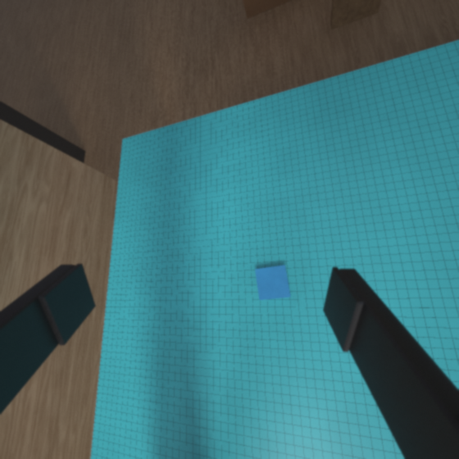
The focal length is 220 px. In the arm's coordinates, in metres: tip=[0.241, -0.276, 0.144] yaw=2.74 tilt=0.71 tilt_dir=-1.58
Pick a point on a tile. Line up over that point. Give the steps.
Tile: at (272, 283)
Spot straight below the gripper: (277, 283)
Error right in the picture ≈ -0.008 m
Error up in the picture ≈ 0.001 m
Picture right, in the arm's axes = (cos(yaw), sin(yaw)) = (cos(2.74), sin(2.74)) = (-0.920, 0.391)
Picture up, in the arm's axes = (-sin(yaw), cos(yaw)) = (-0.391, -0.920)
Move = error right · picture right + error up · picture up = -0.008 · (-0.920, 0.391) + 0.001 · (-0.391, -0.920) = (0.007, -0.004) m
Goal = tip + move = (0.241, -0.276) + (0.007, -0.004) = (0.248, -0.280) m
Distance to move = √(0.007² + (-0.004)²) = 0.008 m
Lined up before moving (within 0.02 m)? 0.008 < 0.02, so yes
